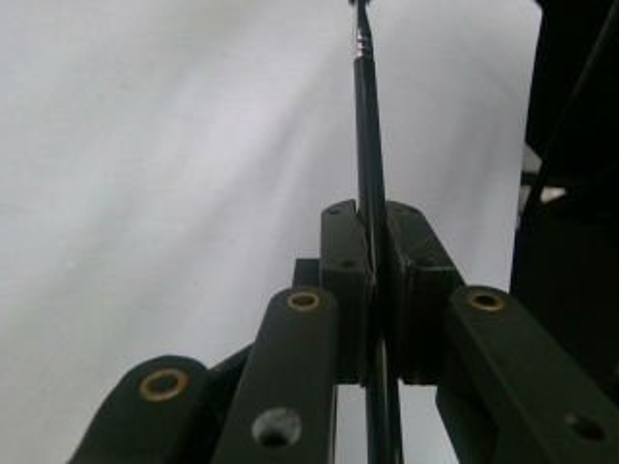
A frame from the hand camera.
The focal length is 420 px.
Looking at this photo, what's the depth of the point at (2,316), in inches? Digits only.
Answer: 4.4
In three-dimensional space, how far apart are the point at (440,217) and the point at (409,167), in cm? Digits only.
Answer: 3.1
